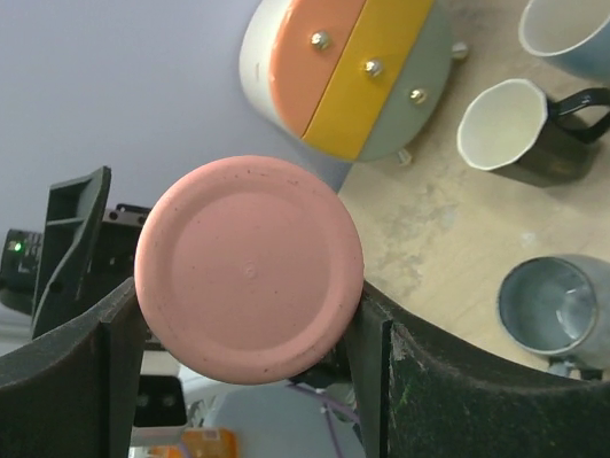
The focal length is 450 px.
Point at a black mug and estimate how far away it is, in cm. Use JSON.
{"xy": [524, 137], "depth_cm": 38.8}
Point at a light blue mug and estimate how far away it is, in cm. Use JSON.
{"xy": [565, 20], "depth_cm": 40.7}
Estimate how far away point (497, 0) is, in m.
0.568
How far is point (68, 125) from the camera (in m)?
0.650
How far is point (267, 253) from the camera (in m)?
0.117
